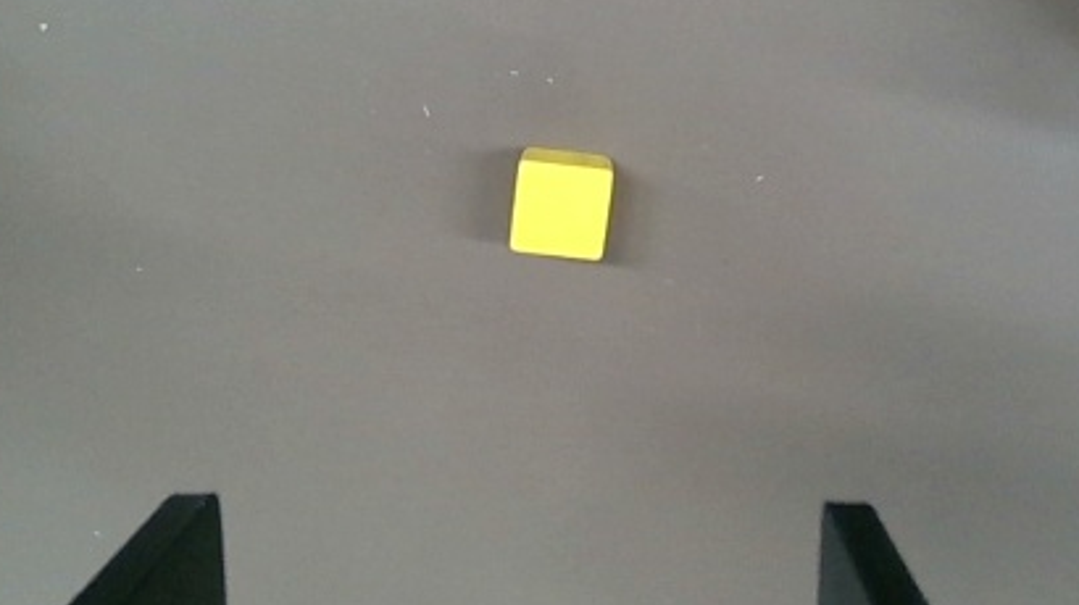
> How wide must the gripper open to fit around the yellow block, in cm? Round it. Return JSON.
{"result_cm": 5}
